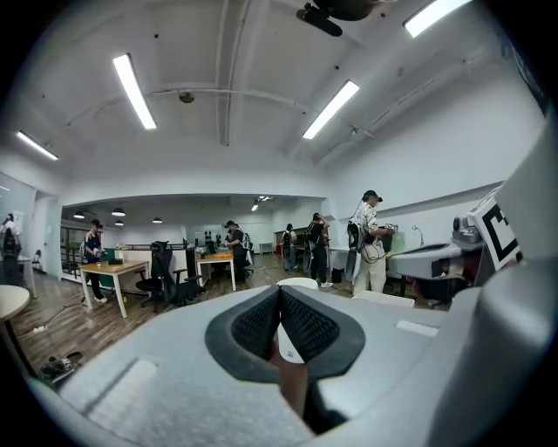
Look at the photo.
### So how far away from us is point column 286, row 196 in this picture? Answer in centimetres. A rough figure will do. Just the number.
331

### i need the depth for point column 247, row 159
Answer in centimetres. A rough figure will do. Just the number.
290

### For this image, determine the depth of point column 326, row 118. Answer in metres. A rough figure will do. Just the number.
1.58

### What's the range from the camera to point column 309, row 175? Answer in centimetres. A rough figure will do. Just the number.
338

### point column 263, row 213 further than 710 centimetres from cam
No.

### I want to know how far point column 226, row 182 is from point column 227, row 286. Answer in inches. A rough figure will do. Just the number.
95

